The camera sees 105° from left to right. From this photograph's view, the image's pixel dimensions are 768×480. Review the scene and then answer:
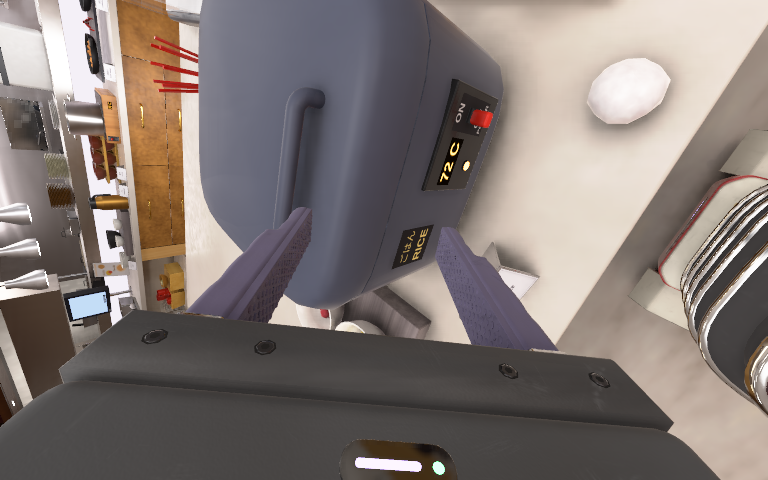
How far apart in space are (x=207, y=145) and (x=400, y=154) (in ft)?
0.958

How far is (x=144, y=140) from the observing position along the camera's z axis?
7.481ft

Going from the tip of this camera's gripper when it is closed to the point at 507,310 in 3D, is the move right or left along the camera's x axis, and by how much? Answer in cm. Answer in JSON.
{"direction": "right", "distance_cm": 5.5}

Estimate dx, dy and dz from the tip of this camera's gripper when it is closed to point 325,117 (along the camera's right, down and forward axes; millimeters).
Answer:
(-41, -92, 27)

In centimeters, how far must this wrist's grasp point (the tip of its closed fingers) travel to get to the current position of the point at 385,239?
9.5

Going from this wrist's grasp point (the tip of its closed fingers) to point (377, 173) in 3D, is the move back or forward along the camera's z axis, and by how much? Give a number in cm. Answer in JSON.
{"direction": "forward", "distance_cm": 4.0}

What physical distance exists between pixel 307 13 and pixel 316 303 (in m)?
0.253

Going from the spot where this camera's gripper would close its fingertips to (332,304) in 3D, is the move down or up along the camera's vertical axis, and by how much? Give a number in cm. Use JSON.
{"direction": "down", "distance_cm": 7.3}

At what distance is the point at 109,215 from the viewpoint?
9.298ft

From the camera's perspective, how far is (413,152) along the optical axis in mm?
269

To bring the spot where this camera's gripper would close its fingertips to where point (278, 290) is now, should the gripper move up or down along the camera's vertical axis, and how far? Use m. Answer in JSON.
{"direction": "down", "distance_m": 0.027}

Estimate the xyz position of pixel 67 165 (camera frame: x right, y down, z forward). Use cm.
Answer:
(-276.0, -65.0, 259.8)

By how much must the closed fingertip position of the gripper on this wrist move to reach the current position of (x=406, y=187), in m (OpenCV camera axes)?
(0.027, -0.046, 0.079)

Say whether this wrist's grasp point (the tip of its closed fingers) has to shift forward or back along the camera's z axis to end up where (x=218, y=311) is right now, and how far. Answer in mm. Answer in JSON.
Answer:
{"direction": "back", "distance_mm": 116}

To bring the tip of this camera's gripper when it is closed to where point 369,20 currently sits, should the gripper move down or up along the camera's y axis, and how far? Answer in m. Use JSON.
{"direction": "up", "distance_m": 0.145}

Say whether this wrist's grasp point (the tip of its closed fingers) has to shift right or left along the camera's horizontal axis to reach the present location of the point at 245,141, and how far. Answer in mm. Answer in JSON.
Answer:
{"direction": "left", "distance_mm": 144}

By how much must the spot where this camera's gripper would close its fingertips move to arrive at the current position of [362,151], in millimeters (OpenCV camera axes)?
(-11, -65, 25)

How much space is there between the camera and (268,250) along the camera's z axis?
134 millimetres

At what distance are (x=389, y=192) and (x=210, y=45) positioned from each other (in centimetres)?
28.5

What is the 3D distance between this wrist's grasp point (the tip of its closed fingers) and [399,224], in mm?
103
